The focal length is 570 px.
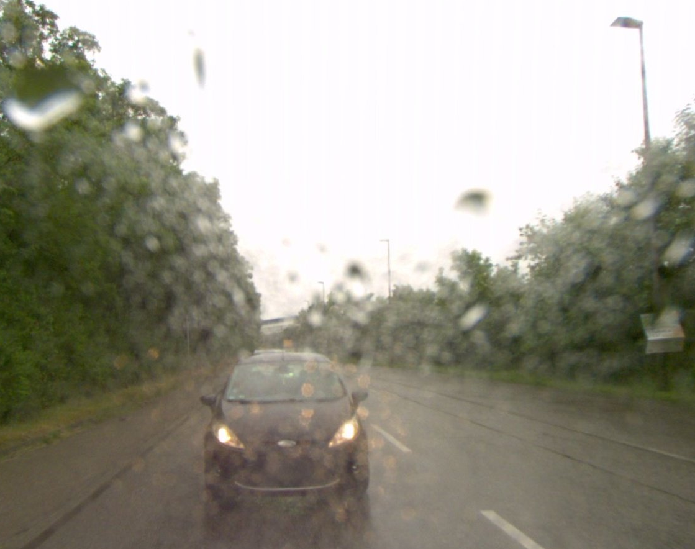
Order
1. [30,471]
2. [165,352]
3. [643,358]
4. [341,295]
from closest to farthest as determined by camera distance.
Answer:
1. [30,471]
2. [643,358]
3. [165,352]
4. [341,295]

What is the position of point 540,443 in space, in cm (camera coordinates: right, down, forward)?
(304, 277, 936)

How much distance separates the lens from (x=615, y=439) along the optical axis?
31.4 ft

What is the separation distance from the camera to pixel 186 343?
32893 mm

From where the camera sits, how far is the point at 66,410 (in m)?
12.9

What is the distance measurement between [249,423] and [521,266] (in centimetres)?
2589

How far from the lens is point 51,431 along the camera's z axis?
10243 mm

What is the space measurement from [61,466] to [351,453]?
4.75 m

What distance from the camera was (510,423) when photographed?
1180 centimetres

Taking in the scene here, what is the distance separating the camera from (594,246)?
76.3ft

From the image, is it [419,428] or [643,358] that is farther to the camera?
[643,358]

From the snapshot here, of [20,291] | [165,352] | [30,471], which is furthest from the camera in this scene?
[165,352]

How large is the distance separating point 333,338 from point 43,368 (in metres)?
64.5

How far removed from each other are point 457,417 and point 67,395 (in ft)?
31.8

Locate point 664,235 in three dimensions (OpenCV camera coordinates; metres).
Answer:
(8.52, -0.91, 17.16)

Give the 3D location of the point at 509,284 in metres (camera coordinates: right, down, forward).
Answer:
(7.79, 0.72, 29.78)

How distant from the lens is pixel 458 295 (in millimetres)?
33097

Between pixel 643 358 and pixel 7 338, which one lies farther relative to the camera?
pixel 643 358

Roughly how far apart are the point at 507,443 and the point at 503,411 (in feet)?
15.2

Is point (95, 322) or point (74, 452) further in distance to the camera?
point (95, 322)

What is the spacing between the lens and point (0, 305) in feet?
37.2

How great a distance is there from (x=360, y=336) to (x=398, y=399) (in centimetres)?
4014

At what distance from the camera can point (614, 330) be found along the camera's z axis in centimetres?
1871
